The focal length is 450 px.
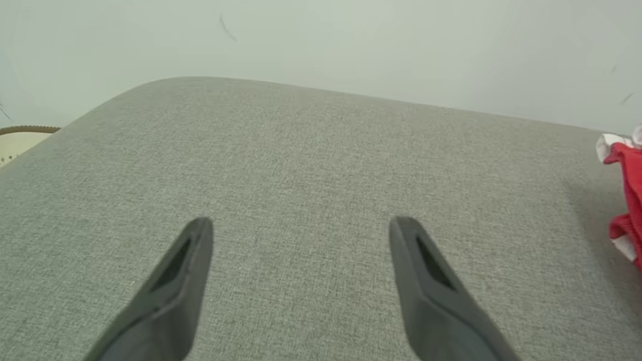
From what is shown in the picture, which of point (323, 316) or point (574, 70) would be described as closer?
point (323, 316)

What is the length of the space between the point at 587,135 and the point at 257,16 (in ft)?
1.436

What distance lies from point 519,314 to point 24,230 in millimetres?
281

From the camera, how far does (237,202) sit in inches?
10.98

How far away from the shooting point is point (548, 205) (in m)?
0.299

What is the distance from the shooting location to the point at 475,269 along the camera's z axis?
9.59 inches

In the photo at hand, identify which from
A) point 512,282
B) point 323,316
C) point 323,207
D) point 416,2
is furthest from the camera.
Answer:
point 416,2

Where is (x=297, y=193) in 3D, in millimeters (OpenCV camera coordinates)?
(-16, 9, 291)

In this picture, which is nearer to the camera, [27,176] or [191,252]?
[191,252]

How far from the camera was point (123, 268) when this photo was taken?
22.7 centimetres

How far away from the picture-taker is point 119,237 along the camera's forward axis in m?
0.246

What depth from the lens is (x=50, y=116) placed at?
74.1cm

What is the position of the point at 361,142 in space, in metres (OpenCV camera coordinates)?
(0.032, -0.030, 0.361)

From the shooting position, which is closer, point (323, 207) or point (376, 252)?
point (376, 252)

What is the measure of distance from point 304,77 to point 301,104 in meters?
0.236

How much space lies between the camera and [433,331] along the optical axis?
0.079 meters

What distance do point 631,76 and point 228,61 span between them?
0.544 meters

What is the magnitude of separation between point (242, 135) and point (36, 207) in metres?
0.158

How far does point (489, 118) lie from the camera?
1.483ft

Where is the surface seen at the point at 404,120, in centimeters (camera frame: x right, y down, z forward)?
(7.6, -5.5, 41.9)

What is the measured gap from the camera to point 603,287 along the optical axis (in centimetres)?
23.9

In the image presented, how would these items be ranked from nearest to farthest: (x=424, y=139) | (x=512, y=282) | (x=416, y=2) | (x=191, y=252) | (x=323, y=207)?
(x=191, y=252)
(x=512, y=282)
(x=323, y=207)
(x=424, y=139)
(x=416, y=2)

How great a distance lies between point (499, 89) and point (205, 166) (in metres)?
0.464
